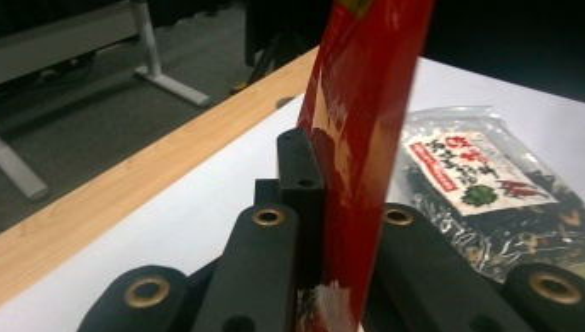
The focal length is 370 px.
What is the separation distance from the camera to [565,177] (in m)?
0.407

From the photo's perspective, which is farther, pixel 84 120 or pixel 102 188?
pixel 84 120

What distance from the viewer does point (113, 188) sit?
0.397m

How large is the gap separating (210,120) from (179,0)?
225.9 cm

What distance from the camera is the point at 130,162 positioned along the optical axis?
1.415 ft

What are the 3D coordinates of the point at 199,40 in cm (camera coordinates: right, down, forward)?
(-58.6, -79.4, 233.7)

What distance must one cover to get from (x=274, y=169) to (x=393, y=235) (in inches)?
12.92

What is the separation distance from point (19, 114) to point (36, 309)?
5.756 feet

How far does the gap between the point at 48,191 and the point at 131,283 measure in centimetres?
147.8

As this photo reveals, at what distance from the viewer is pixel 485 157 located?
39.0 centimetres

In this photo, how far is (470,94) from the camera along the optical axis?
1.766 feet

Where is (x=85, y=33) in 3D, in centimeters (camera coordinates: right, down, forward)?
(-88.2, -56.6, 156.2)

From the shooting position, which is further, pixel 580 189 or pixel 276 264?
pixel 580 189

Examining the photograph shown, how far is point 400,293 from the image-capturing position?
6.2 centimetres

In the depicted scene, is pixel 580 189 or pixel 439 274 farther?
pixel 580 189

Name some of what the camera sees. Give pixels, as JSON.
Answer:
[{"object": "red packet", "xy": [359, 131]}]

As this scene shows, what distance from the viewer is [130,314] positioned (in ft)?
0.182

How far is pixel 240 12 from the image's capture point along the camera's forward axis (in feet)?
8.977
